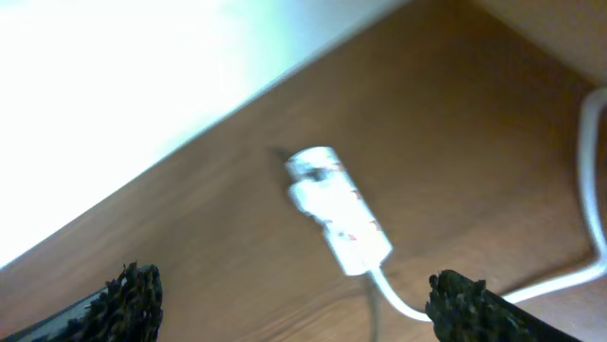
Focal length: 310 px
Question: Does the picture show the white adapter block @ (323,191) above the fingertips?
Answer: Yes.

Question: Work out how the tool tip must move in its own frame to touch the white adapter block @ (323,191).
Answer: In the end effector's own frame, reaching the white adapter block @ (323,191) takes a move of 0.031 m right, 0.140 m down and 0.317 m forward.

